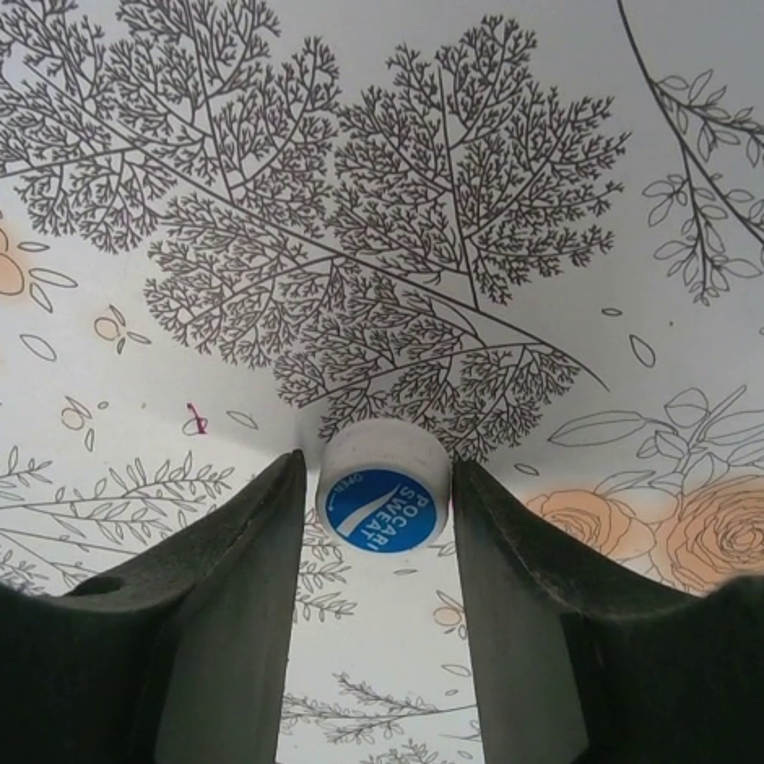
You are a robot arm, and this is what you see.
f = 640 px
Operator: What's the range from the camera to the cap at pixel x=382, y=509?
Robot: about 13.9cm
